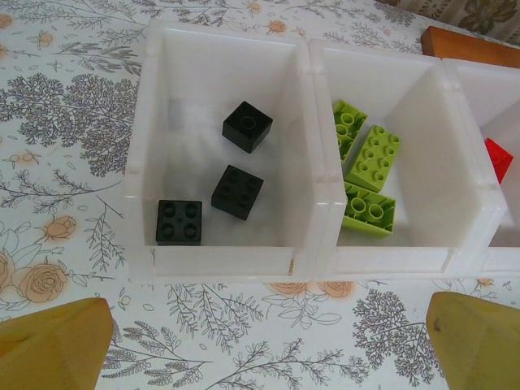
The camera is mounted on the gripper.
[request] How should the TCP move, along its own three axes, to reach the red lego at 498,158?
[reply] 0.233 m to the right, 0.032 m down, 0.230 m forward
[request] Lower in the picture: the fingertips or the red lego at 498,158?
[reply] the fingertips
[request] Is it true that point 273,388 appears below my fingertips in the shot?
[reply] yes
